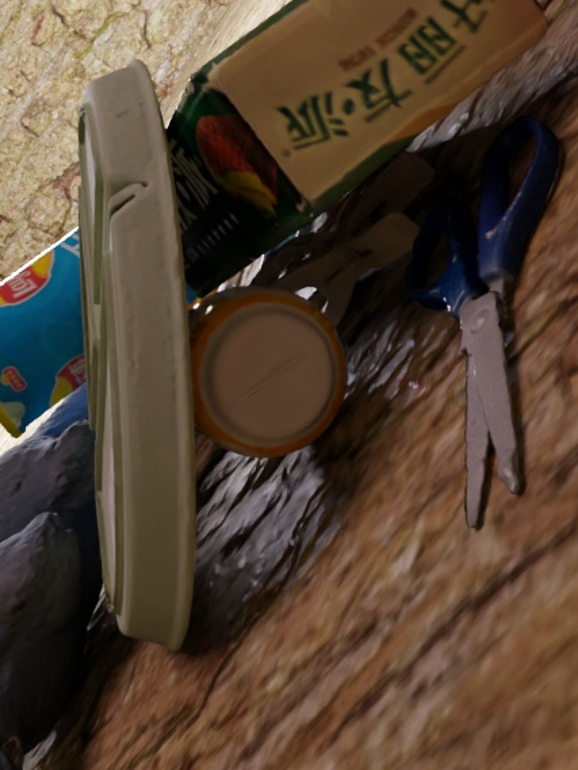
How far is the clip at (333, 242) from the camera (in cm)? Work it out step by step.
Endpoints: (253, 287), (421, 157)
Physical size ≈ 8.9 cm
Apparent size = √((421 − 253)² + (287 − 157)²) = 212 px
Focal length ≈ 1240 px
Depth = focal length × physical size ÷ apparent size = 1240 × 8.9 ÷ 212 = 52.1 cm
